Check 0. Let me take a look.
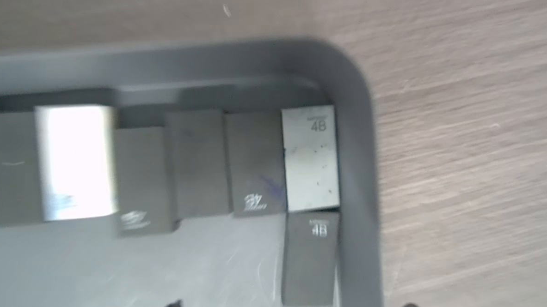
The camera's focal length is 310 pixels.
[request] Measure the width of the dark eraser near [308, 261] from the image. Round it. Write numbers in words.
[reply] one inch
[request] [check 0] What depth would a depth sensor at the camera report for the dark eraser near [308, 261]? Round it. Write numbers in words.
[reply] six inches
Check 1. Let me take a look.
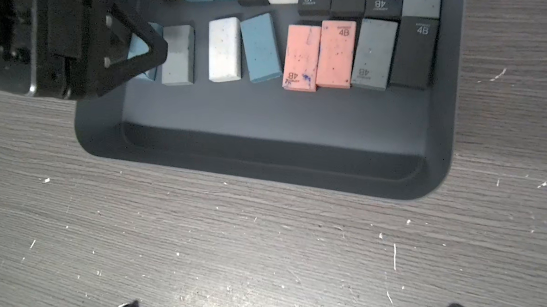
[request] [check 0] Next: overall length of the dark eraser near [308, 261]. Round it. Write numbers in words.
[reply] two inches
